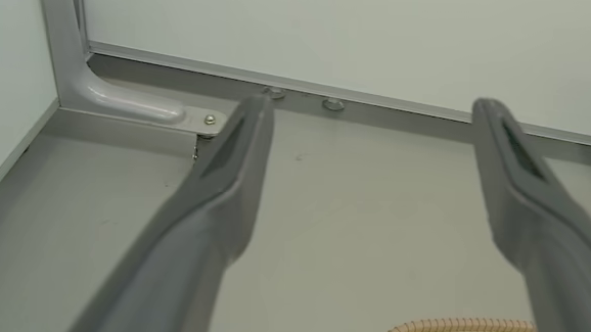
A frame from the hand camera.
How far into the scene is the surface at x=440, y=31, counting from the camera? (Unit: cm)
69.5 cm
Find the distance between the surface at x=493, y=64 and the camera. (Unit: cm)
72.2 cm
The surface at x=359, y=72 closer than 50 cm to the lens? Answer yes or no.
no
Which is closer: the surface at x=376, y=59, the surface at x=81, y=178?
the surface at x=81, y=178
